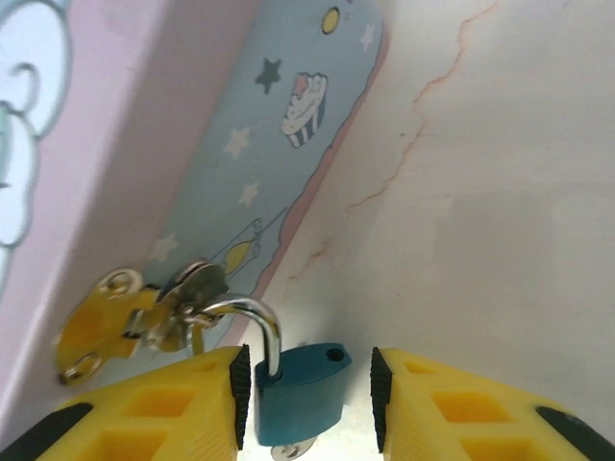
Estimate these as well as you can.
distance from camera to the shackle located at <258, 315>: 0.088 meters.
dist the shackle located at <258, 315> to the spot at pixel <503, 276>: 0.061 meters.
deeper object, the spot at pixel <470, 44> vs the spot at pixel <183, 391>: The spot at pixel <470, 44>.
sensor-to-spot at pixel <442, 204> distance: 0.100 meters.
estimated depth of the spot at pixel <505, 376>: 0.093 meters.
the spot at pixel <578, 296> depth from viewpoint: 0.087 meters.
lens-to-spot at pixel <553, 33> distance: 0.090 meters.
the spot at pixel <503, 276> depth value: 0.094 meters.
